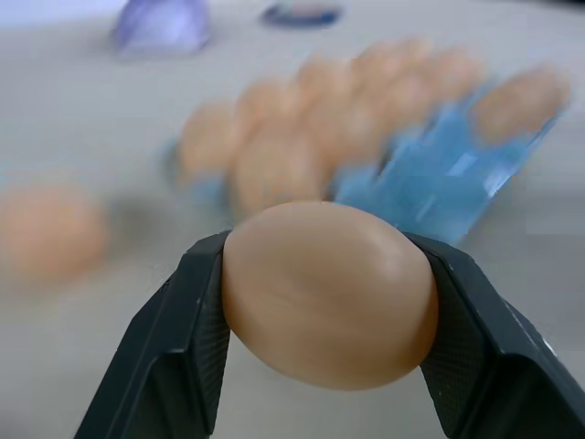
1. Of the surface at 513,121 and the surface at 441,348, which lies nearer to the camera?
The surface at 441,348.
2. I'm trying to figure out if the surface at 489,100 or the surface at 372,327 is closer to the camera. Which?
The surface at 372,327.
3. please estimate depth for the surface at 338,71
Approximately 23.0 cm.
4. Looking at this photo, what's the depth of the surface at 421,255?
Approximately 7.8 cm.
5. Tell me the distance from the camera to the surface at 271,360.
Approximately 7.5 cm.
